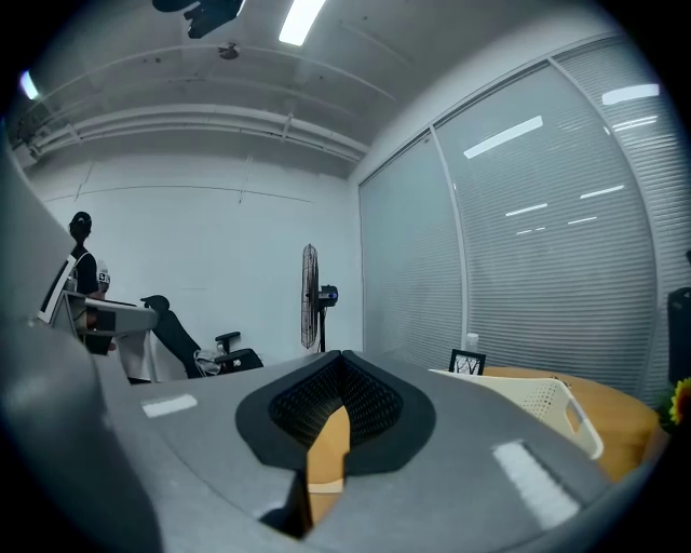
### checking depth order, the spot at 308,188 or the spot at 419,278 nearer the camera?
The spot at 419,278.

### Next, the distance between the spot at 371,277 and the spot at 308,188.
1.27 meters.

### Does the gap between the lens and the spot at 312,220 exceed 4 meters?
No.

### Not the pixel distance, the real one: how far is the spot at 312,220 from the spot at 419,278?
1.27 meters.

